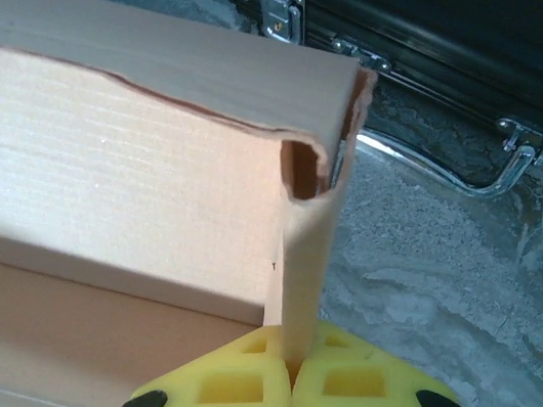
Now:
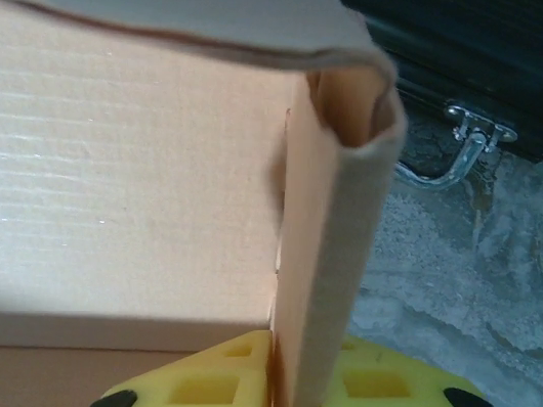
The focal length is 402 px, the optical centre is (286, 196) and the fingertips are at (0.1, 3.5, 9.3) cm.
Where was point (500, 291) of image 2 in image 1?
[541, 306]
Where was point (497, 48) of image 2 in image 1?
out of view
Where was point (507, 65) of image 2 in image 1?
out of view
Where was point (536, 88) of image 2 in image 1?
out of view
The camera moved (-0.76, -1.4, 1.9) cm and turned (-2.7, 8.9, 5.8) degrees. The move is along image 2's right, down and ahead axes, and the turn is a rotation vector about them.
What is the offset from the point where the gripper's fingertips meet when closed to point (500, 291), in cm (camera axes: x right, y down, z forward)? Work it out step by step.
Same point in image 1: (541, 306)
Lens distortion: small
Without the rotation = (541, 306) rotated by (2.7, -8.9, -5.8) degrees = (467, 257)
Parallax in y = 257 - 291 = -34 px
Pixels from centre = 257 - 196 = 61 px
Depth = (focal length * move down - pixels from centre * move ahead) / parallax = (402 * (-1.4) - 61 * 1.9) / (-34) = (-562.8 - 115.9) / (-34) = -678.7 / (-34) = 20.0 cm
Right of the camera: about 10.8 cm
Down from the camera: about 4.8 cm
From the fingertips = (right, down, depth) - fingertips = (10.8, 4.8, 20.0) - (0.1, 3.5, 9.3) = (10.7, 1.3, 10.7) cm
Would the fingertips close on that exact spot? no
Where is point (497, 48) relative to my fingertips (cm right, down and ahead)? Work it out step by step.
Same point in image 1: out of view, so can't triangulate
Depth by eye: about 16.2 cm
Right of the camera: about 8.6 cm
Down from the camera: about -6.1 cm
From the fingertips = (right, down, depth) - fingertips = (8.6, -6.1, 16.2) - (0.1, 3.5, 9.3) = (8.5, -9.6, 6.9) cm
Would the fingertips close on that exact spot? no
